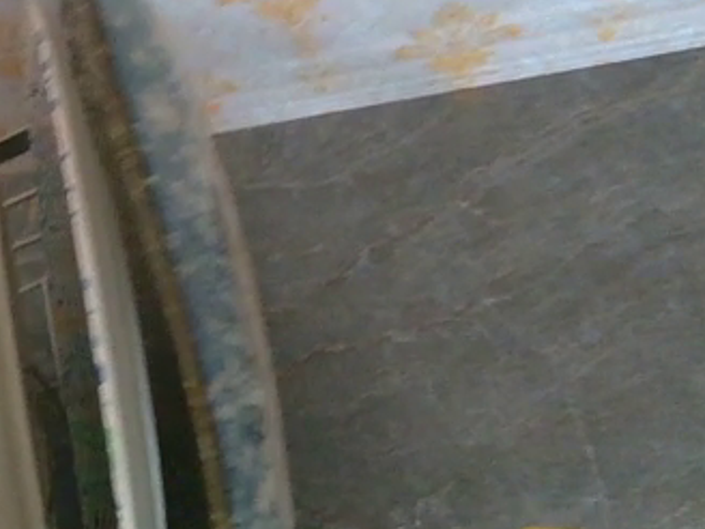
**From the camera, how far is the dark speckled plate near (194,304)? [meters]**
About 0.139 meters.

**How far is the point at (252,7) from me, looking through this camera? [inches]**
About 15.4 inches.

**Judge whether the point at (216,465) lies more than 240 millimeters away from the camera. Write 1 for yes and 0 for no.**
0

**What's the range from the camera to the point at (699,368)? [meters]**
About 0.369 meters.

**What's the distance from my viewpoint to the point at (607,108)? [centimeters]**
About 42.8 centimeters.

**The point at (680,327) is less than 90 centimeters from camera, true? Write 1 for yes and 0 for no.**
1

